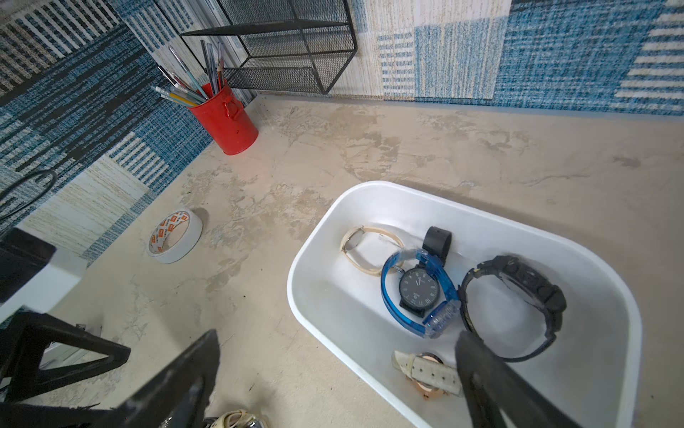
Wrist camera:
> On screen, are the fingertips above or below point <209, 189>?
below
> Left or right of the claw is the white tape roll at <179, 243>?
left
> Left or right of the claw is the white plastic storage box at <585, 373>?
right
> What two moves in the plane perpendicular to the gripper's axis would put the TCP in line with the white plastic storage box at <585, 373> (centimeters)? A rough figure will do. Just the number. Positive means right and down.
[18, 9]
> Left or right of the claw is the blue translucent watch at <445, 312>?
right
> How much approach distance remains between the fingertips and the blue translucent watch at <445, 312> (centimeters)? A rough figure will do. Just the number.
9
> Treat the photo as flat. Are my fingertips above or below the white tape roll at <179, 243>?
below
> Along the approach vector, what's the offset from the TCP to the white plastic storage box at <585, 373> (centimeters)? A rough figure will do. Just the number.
4
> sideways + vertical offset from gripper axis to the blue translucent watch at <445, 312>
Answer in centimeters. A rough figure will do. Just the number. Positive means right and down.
[9, 8]
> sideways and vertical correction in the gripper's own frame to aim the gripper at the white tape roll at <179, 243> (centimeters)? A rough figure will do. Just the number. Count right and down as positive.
[-26, 13]
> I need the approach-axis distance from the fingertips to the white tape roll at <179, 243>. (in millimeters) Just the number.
268
